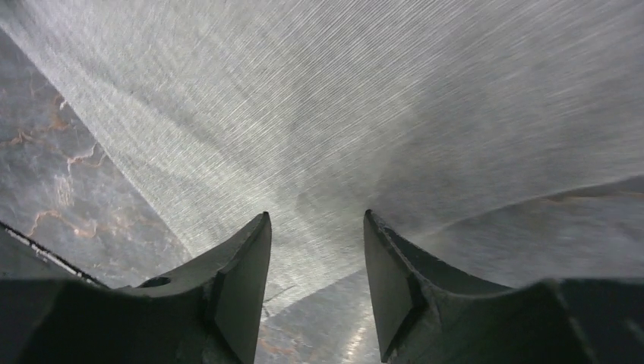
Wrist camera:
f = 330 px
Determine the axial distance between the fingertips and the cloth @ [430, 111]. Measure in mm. Approx. 24 millimetres.
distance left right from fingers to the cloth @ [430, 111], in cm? I'd say 4.6 centimetres right.
